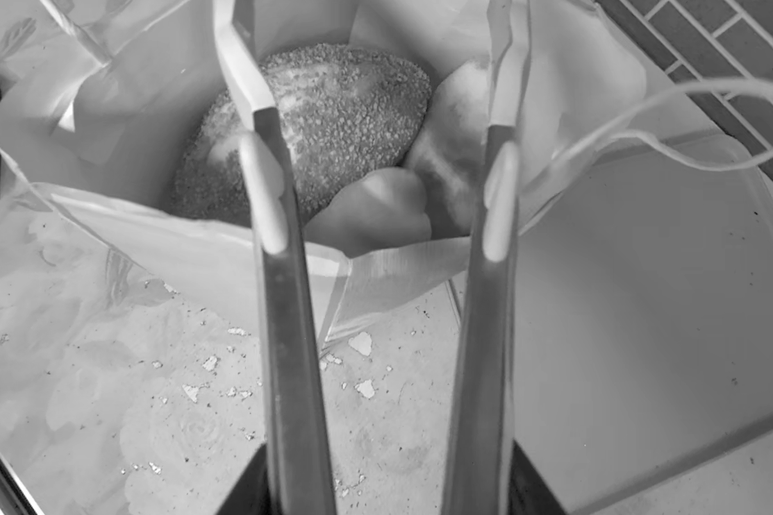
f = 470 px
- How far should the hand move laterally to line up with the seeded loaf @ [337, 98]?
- Seen from the wrist camera, the seeded loaf @ [337, 98] is offset from the fingertips by 1.8cm left.
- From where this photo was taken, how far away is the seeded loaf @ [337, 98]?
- From the lens, the seeded loaf @ [337, 98] is about 22.8cm away.
